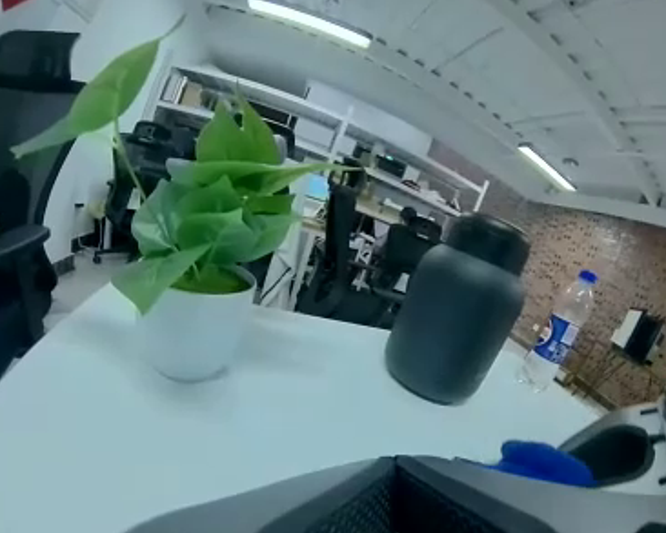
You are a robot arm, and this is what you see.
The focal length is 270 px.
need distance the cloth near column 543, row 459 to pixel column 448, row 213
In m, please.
3.95 m

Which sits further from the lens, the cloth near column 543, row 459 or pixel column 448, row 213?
pixel column 448, row 213

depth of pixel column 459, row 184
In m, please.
3.61 m

